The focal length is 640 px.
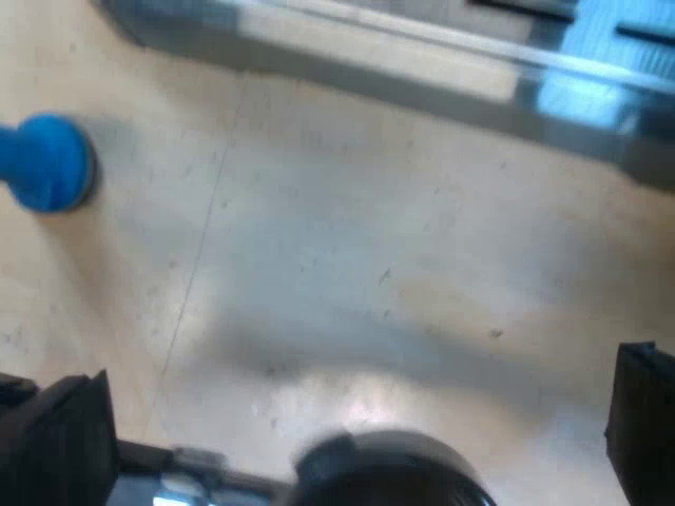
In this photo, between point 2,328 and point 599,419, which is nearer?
point 599,419

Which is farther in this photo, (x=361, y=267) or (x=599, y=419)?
(x=361, y=267)

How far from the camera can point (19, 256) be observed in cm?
34.7

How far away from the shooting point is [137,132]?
1.061 ft

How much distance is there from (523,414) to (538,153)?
106 mm

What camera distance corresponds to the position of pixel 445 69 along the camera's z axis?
23.3 centimetres

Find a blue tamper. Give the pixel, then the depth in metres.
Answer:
[41, 164], 0.312 metres

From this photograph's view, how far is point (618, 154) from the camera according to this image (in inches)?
9.85

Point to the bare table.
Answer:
[348,264]

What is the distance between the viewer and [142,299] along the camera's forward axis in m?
0.32

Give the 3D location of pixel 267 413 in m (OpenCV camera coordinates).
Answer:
(-0.037, 0.069, 0.300)

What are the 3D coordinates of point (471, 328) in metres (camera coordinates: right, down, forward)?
(0.052, 0.027, 0.269)

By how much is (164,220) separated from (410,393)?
0.481 ft

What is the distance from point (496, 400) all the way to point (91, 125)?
0.786 feet

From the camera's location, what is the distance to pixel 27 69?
0.34 metres

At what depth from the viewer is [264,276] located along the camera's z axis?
30.1 cm

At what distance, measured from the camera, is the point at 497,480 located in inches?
10.47

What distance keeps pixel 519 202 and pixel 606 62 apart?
0.07m

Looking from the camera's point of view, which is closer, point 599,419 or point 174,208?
point 599,419
